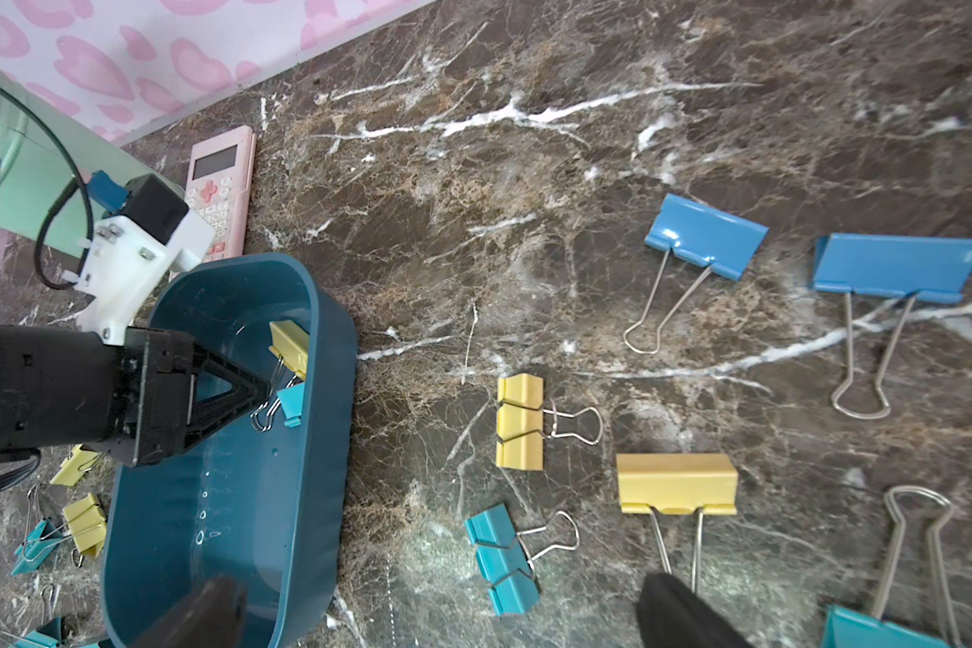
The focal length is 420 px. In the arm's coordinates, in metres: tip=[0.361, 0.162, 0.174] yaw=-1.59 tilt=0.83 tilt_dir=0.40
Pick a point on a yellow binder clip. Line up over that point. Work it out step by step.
Yellow binder clip: at (667, 482)
Spot straight below the gripper: (550, 536)
Gap right in the picture ≈ 0.060 m
Gap up in the picture ≈ 0.027 m
Picture right, in the arm's axes = (cos(yaw), sin(yaw)) = (cos(-1.59), sin(-1.59)) = (-0.019, -1.000)
Picture up, in the arm's axes = (-sin(yaw), cos(yaw)) = (1.000, -0.019)
Move = gap right * picture right + gap up * picture up = 0.060 * (-0.019, -1.000) + 0.027 * (1.000, -0.019) = (0.026, -0.061) m
Goal = tip + move = (0.361, 0.162) + (0.026, -0.061) = (0.387, 0.101) m
Length of the move = sqrt(0.026^2 + (-0.061)^2) = 0.066 m
Lined up before moving (within 0.02 m)? 0.066 >= 0.02, so no
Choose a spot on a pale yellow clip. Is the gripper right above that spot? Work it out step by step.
Pale yellow clip: at (83, 513)
Spot straight below the gripper: (550, 536)
Gap right in the picture ≈ -0.423 m
Gap up in the picture ≈ -0.001 m
Picture right, in the arm's axes = (cos(yaw), sin(yaw)) = (cos(-1.59), sin(-1.59)) = (-0.019, -1.000)
Picture up, in the arm's axes = (-sin(yaw), cos(yaw)) = (1.000, -0.019)
Move = gap right * picture right + gap up * picture up = -0.423 * (-0.019, -1.000) + (-0.001) * (1.000, -0.019) = (0.007, 0.423) m
Goal = tip + move = (0.361, 0.162) + (0.007, 0.423) = (0.368, 0.585) m
Length of the move = sqrt(0.007^2 + 0.423^2) = 0.423 m
Lined up (within 0.02 m)? 0.423 >= 0.02, so no
